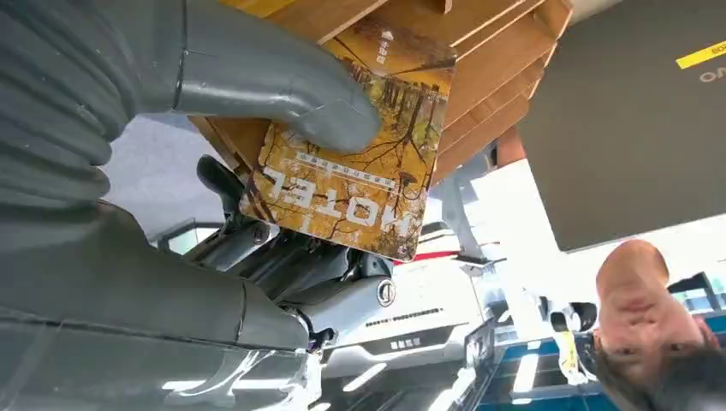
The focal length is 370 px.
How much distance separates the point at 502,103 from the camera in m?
0.246

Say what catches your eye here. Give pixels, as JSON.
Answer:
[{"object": "yellow-orange hotel card", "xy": [352, 171]}]
